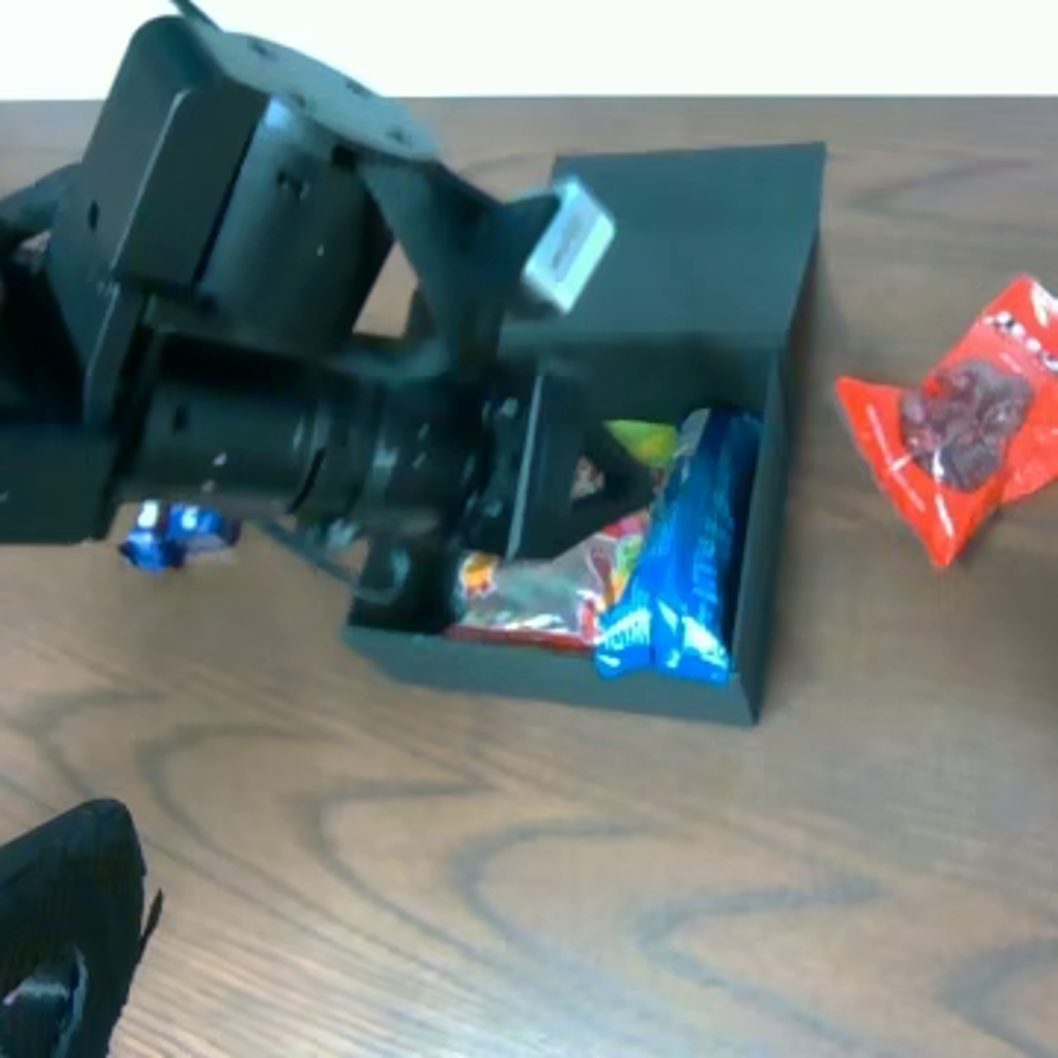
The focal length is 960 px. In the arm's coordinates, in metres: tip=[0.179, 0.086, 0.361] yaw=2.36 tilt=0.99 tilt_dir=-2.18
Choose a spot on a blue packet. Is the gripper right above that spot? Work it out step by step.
Blue packet: at (668, 621)
Where the gripper would land: (811, 1042)
Offset right in the picture ~ -0.042 m
Offset up in the picture ~ 0.168 m
Picture right, in the arm's axes = (cos(yaw), sin(yaw)) = (cos(2.36), sin(2.36)) = (-0.710, 0.704)
Picture up, in the arm's axes = (-sin(yaw), cos(yaw)) = (-0.704, -0.710)
Move = offset right * picture right + offset up * picture up = -0.042 * (-0.710, 0.704) + 0.168 * (-0.704, -0.710) = (-0.088, -0.149) m
New position = tip + move = (0.179, 0.086) + (-0.088, -0.149) = (0.091, -0.063) m
Distance to move = sqrt((-0.088)**2 + (-0.149)**2) = 0.173 m
Lined up (within 0.02 m)? 0.173 >= 0.02, so no
